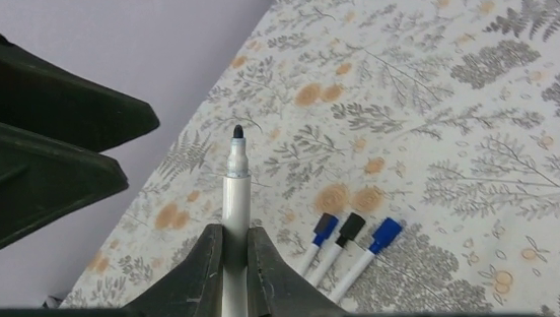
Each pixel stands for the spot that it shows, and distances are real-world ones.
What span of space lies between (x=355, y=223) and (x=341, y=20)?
346 mm

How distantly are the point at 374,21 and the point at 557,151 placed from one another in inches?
12.17

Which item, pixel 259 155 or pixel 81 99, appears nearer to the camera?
pixel 81 99

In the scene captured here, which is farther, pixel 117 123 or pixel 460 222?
pixel 460 222

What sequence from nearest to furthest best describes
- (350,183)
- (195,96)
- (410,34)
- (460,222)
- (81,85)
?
(81,85)
(460,222)
(350,183)
(410,34)
(195,96)

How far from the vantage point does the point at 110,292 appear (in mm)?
603

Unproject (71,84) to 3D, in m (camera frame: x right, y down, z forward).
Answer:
(-0.094, -0.033, 0.191)

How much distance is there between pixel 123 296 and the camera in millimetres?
576

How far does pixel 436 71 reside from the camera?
1.561 feet

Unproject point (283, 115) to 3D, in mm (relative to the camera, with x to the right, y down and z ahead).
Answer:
(3, -57, 594)

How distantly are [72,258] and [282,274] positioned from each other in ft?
2.41

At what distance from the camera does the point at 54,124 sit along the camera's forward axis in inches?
7.86

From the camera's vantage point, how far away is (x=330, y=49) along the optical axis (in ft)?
2.03

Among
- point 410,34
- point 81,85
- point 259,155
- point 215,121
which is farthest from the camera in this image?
point 215,121

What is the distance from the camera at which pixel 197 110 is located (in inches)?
32.28

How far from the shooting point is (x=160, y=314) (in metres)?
0.07

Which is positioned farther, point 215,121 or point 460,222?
point 215,121

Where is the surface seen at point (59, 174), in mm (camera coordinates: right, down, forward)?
(-83, 6, 157)

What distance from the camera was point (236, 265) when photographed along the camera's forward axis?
0.348ft

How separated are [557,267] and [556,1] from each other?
0.27 m

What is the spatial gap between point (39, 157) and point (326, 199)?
34.0 centimetres

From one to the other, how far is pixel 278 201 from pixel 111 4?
0.44m

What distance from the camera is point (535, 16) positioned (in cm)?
44.3
